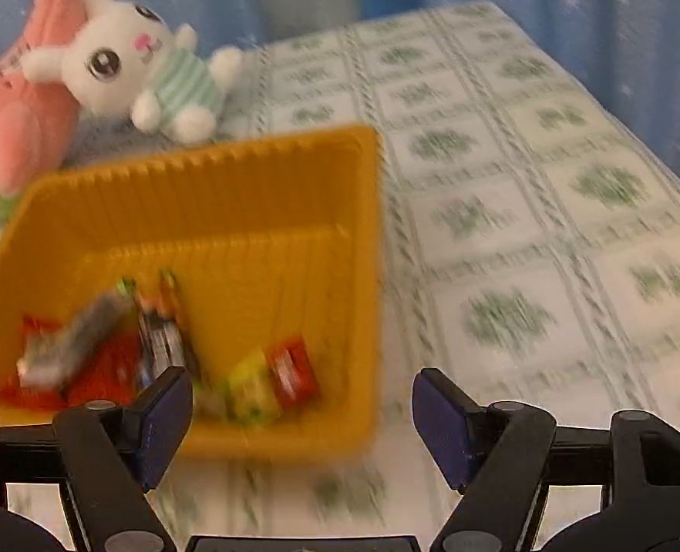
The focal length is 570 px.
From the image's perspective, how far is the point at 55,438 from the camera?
0.081 meters

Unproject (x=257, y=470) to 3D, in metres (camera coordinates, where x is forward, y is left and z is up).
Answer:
(0.286, 0.042, -0.101)

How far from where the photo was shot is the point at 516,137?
1.387 ft

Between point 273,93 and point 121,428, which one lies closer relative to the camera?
point 121,428

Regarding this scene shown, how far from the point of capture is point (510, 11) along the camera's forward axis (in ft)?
2.183

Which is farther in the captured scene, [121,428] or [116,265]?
[116,265]

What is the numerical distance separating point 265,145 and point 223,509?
0.724 ft

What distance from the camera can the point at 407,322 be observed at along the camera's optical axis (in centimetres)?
33.2

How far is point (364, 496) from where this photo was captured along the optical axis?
26.5cm

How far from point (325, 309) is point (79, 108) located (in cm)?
34.6

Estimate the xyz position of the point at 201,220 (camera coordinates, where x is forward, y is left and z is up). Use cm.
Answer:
(39.7, 9.7, 3.9)

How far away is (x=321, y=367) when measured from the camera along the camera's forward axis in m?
0.319

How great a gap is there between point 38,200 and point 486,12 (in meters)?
0.513

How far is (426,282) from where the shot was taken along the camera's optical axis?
1.140 feet

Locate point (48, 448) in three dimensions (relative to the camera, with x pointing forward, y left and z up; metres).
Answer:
(0.080, 0.046, -0.028)

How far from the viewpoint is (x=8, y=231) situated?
36.7cm

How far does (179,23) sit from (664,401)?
73.5 cm

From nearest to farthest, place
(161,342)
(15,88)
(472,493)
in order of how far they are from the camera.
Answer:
(472,493)
(161,342)
(15,88)

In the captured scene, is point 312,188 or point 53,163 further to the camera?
point 53,163

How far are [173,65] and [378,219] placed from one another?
296 mm

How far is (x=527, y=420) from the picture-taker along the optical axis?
0.092 meters

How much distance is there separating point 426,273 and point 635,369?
5.49 inches

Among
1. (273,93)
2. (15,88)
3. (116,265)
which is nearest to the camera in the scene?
(116,265)
